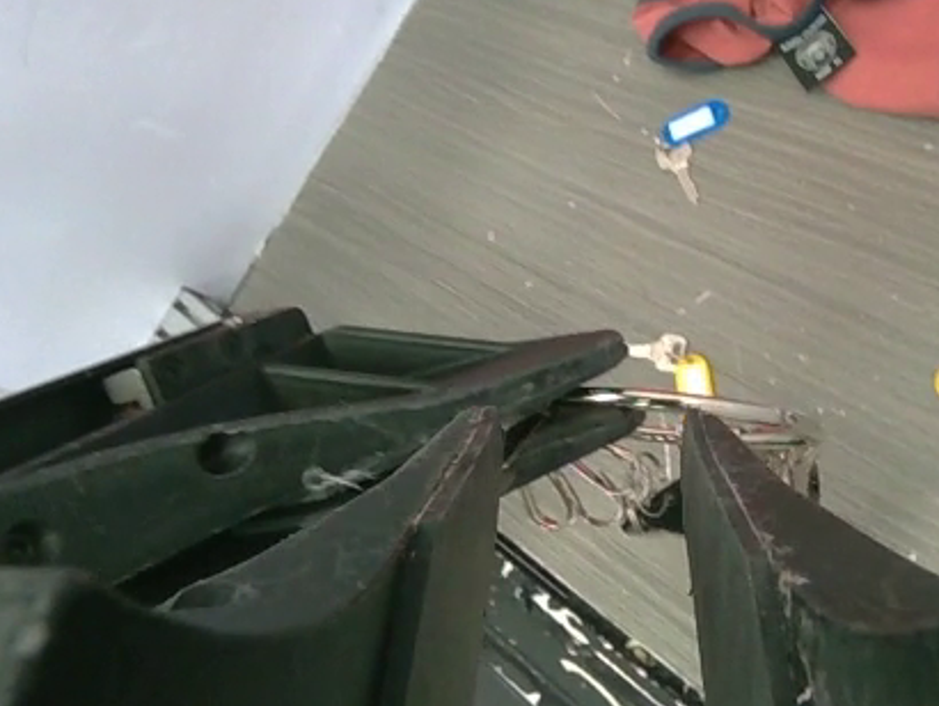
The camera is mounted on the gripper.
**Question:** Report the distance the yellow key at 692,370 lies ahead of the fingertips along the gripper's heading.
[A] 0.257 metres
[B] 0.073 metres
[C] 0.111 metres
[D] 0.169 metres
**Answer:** [A]

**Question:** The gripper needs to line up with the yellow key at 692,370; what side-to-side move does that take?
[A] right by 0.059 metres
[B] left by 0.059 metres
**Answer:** [A]

